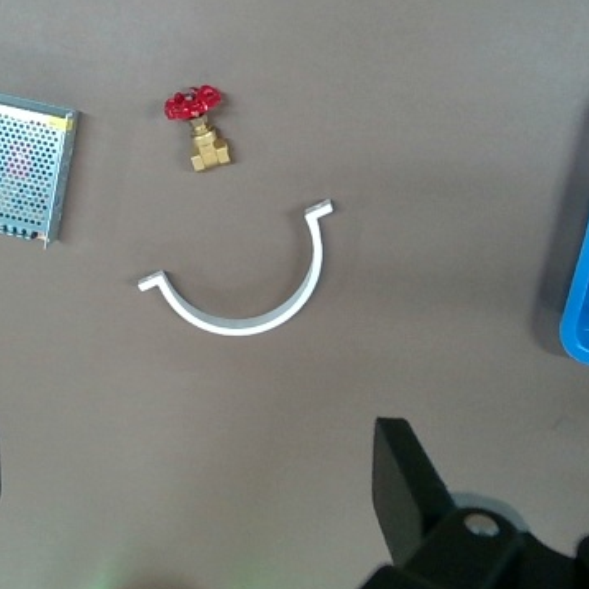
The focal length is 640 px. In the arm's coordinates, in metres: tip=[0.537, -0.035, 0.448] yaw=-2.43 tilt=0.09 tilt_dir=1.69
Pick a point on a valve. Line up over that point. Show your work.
Valve: pixel (190, 106)
Spot straight below the gripper: (238, 200)
Offset right in the picture ≈ -0.039 m
Offset up in the picture ≈ 0.089 m
Picture right, in the arm's axes = (cos(yaw), sin(yaw)) = (cos(-2.43), sin(-2.43)) = (-0.757, -0.653)
Picture up, in the arm's axes = (-sin(yaw), cos(yaw)) = (0.653, -0.757)
Move = offset right × picture right + offset up × picture up = -0.039 × (-0.757, -0.653) + 0.089 × (0.653, -0.757) = (0.088, -0.042) m
New position = tip + move = (0.537, -0.035) + (0.088, -0.042) = (0.625, -0.077) m
Length of the move = √(0.088² + (-0.042)²) = 0.098 m
Lined up to begin with (within 0.02 m)? 0.098 ≥ 0.02, so no
